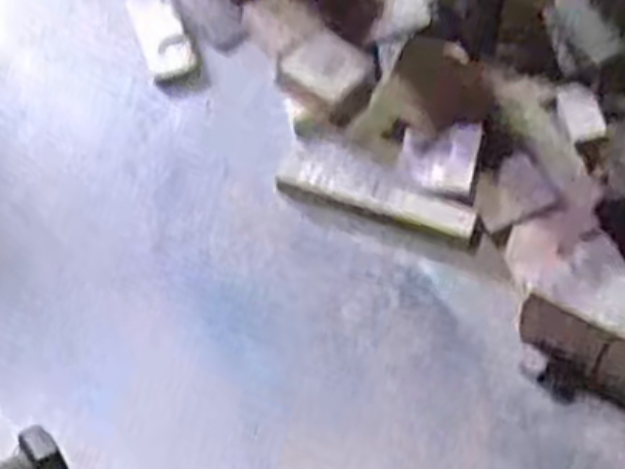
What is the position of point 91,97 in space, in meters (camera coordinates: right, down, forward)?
(-0.346, -0.215, 1.719)

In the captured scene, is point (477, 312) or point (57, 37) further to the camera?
point (57, 37)

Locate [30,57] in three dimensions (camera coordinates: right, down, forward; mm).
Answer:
(-444, -279, 1720)

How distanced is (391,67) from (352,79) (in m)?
0.062

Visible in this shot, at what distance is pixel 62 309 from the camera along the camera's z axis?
5.494 ft

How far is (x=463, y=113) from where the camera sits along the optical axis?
1.749m

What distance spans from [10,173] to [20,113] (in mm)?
97

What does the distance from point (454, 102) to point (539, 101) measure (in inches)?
4.99

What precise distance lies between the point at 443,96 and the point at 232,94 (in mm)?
328

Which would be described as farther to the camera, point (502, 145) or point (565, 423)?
point (502, 145)

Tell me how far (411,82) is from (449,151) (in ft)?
0.468

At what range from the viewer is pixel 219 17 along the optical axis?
1.833 meters

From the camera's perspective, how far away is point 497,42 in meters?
1.812

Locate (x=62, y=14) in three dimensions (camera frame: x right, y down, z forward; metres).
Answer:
(-0.400, -0.352, 1.755)

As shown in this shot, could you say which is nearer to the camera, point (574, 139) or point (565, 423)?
point (565, 423)

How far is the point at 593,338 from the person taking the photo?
1420 mm

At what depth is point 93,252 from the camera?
5.539ft

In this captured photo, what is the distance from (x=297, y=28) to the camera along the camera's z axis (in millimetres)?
1771

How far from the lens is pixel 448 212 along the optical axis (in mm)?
1615

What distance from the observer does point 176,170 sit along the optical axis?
170.1 centimetres

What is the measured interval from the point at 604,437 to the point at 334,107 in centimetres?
61.8
